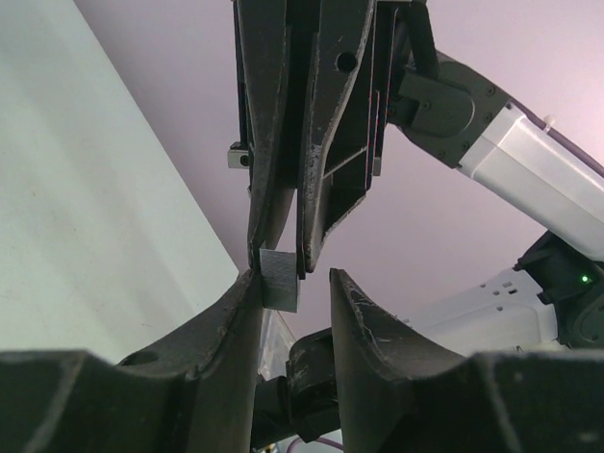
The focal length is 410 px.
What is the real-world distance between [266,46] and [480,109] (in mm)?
173

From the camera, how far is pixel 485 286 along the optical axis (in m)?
0.41

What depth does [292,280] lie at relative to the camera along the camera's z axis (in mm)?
138

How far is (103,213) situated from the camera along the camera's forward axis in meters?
0.41

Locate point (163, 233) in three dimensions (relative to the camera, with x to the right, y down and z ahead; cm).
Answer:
(-17.0, 0.8, 50.6)

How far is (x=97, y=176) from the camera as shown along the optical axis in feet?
1.40

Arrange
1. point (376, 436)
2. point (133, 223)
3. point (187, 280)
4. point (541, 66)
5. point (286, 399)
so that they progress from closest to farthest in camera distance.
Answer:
point (376, 436), point (286, 399), point (133, 223), point (187, 280), point (541, 66)

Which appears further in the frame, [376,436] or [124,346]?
[124,346]

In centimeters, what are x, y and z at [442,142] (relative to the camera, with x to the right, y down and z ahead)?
(9.5, -5.7, 28.0)

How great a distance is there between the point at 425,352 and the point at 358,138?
12.9 centimetres

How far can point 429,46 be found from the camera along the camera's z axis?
0.25 metres

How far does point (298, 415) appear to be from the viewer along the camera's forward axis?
402 mm

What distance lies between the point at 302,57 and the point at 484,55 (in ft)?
1.78

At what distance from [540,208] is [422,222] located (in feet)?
1.27

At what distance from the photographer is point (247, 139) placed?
0.21 metres

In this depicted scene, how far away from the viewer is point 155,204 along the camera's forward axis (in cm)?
51.9

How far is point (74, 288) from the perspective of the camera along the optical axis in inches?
12.91

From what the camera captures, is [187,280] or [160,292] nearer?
[160,292]

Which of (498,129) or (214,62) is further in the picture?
(214,62)

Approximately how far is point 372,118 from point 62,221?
288 millimetres

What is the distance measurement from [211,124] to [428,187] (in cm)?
36.9

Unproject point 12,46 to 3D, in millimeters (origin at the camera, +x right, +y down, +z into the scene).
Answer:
(-278, -172, 390)

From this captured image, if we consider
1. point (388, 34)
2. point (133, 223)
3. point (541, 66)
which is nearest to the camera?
point (388, 34)
